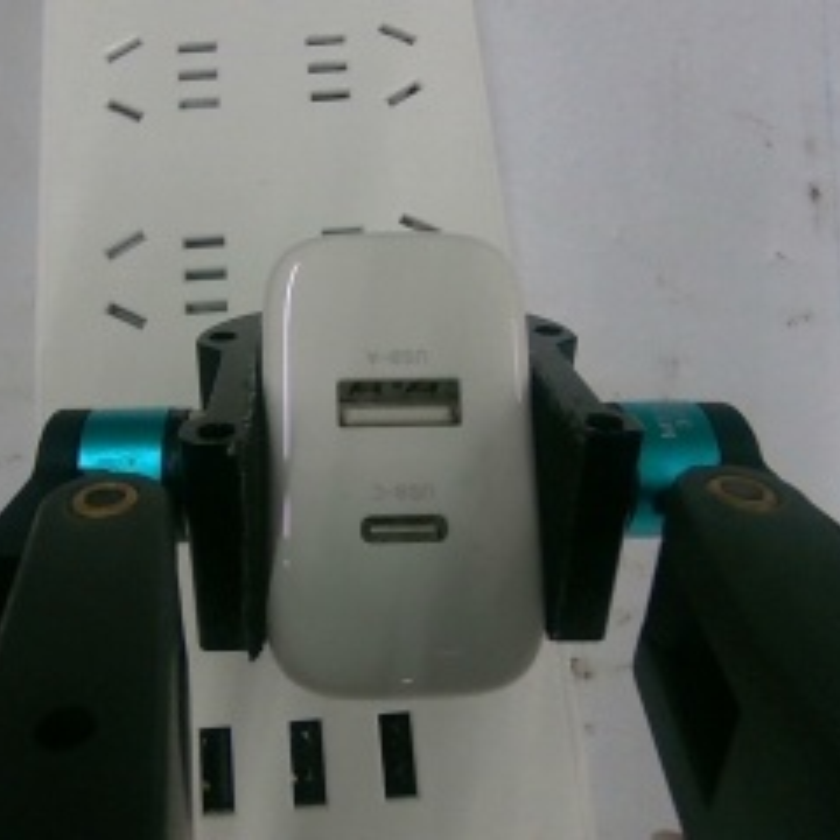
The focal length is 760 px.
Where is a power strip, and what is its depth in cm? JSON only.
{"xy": [260, 127], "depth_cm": 14.4}
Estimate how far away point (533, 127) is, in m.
0.178
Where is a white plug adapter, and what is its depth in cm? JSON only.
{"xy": [404, 600], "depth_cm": 9.3}
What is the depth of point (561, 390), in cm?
9.3
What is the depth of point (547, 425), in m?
0.093
